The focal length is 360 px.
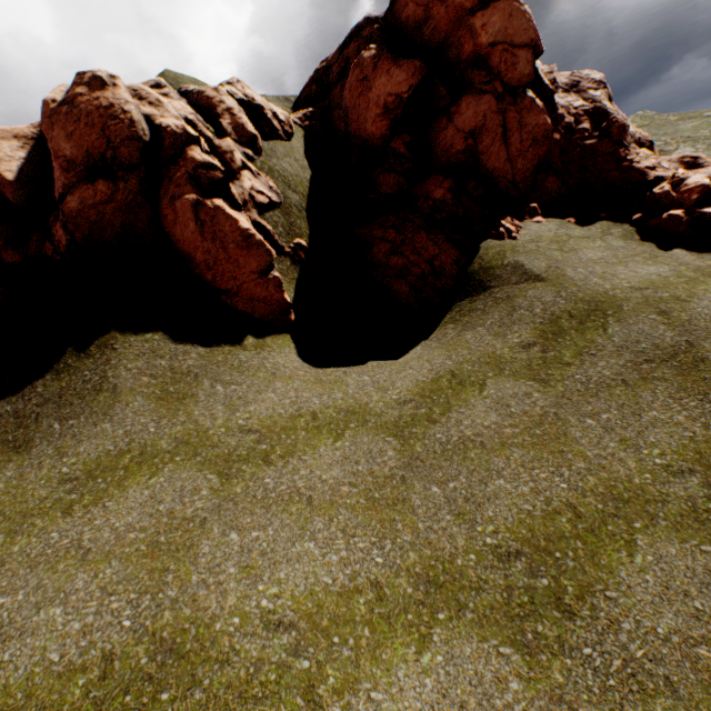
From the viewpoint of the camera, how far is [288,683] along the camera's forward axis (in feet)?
12.2

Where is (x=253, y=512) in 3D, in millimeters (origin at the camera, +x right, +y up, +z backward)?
(-1526, -2359, -5336)

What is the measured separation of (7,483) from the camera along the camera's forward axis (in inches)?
244

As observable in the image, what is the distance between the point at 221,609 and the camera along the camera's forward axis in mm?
4277

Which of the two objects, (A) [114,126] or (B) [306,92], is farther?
(B) [306,92]

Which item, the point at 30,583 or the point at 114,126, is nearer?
the point at 30,583

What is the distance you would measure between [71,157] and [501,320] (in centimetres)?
1037

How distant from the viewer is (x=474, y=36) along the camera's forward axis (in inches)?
408

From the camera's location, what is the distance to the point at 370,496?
566 cm

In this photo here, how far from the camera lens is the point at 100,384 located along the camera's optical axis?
7254mm

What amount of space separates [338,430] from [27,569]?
4.73m

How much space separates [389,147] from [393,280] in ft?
16.3

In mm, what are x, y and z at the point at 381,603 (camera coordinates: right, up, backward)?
(330, -3135, -4488)

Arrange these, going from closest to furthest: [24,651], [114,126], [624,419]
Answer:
[24,651] < [624,419] < [114,126]

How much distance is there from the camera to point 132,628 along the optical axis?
13.6 ft

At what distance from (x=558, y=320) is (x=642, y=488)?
12.4ft

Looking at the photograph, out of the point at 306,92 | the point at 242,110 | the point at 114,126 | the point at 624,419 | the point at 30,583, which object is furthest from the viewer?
the point at 306,92

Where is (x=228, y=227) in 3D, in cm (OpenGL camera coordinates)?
(-297, 300, -831)

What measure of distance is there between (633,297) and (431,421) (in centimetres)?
544

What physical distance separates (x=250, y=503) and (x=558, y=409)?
5.54 metres

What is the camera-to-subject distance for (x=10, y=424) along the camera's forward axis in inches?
274

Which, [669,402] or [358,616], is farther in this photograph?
[669,402]

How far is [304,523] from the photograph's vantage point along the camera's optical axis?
5227 millimetres
